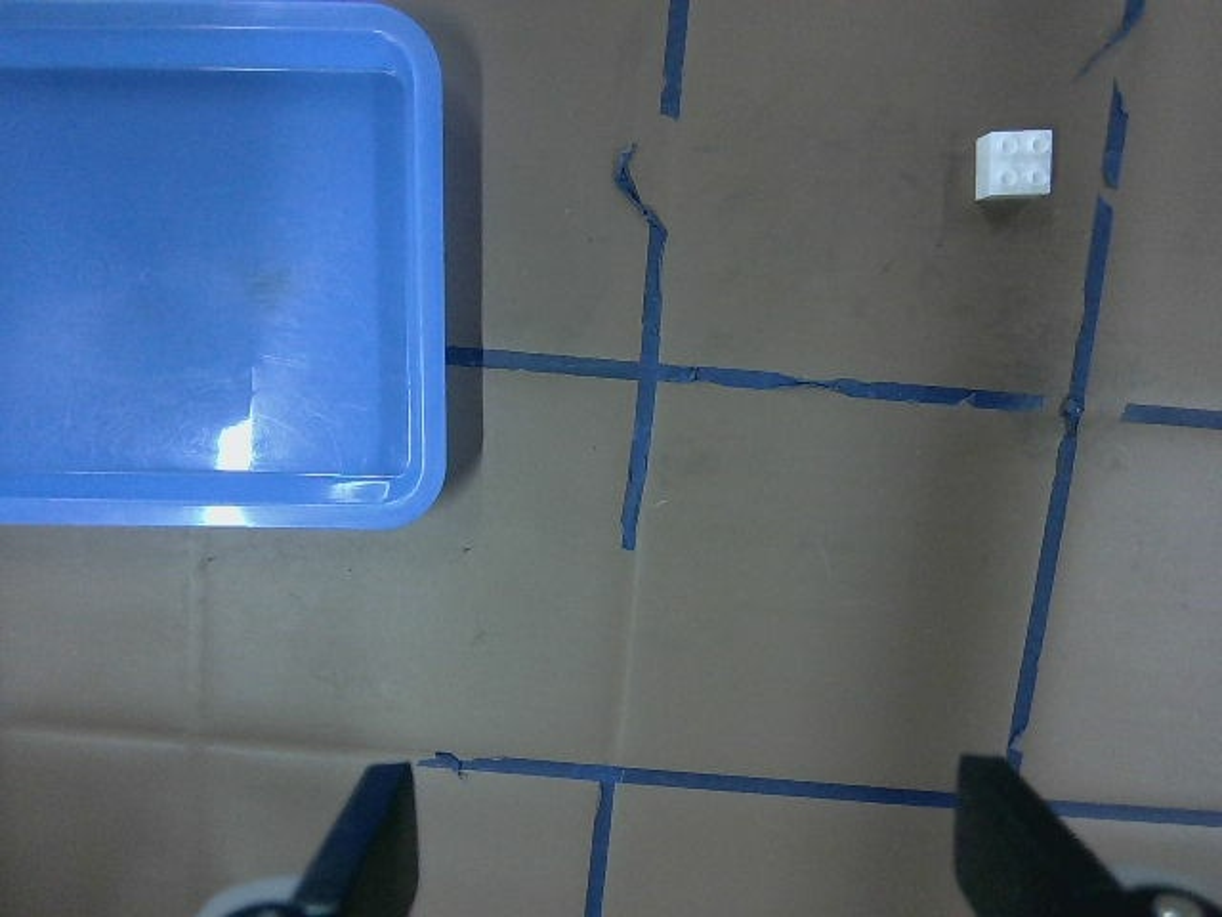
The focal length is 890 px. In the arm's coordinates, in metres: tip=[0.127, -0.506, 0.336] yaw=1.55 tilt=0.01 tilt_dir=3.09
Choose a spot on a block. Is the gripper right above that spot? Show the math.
Block: pixel (1012, 157)
Where the gripper would land: (638, 503)
Error right in the image ≈ 0.193 m
Error up in the image ≈ 0.177 m
Image right, in the arm's axes = (cos(yaw), sin(yaw)) = (cos(1.55), sin(1.55)) = (0.021, 1.000)
Image up, in the arm's axes = (-sin(yaw), cos(yaw)) = (-1.000, 0.021)
Move = error right · image right + error up · image up = 0.193 · (0.021, 1.000) + 0.177 · (-1.000, 0.021) = (-0.173, 0.197) m
Goal = tip + move = (0.127, -0.506) + (-0.173, 0.197) = (-0.046, -0.309) m
Distance to move = √((-0.173)² + 0.197²) = 0.262 m
Lined up (within 0.02 m)? 0.262 ≥ 0.02, so no
